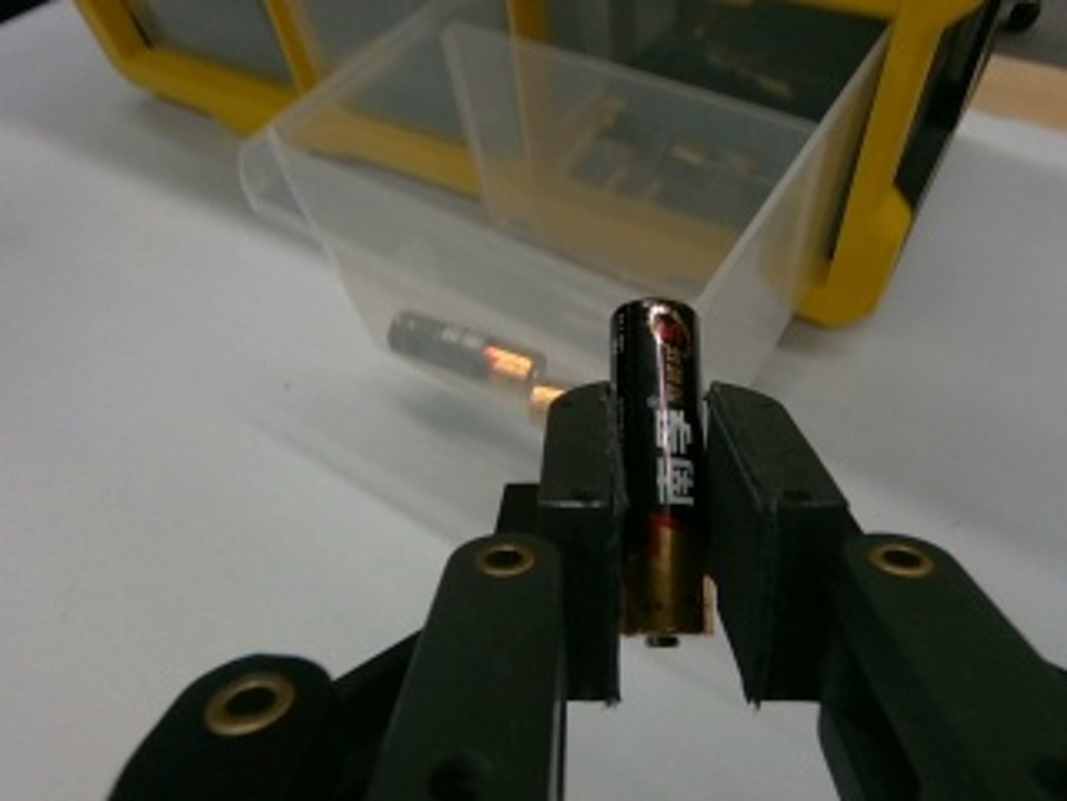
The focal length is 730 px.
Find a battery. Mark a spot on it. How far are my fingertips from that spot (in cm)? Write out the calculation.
Where the fingertips would meet: at (656, 442), depth ≈ 11.2 cm
Battery: at (655, 385), depth ≈ 9.6 cm
Ahead = object depth - fingertip depth = 9.6 - 11.2 = -1.6 cm
Right of the fingertips ≈ -0.1 cm
Down from the fingertips ≈ -0.8 cm
Total distance = sqrt(ahead^2 + right^2 + down^2) = sqrt((-1.6)^2 + (-0.1)^2 + (-0.8)^2) = 1.8 cm
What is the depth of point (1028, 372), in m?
0.242
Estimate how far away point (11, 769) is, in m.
0.184
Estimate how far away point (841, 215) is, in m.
0.221
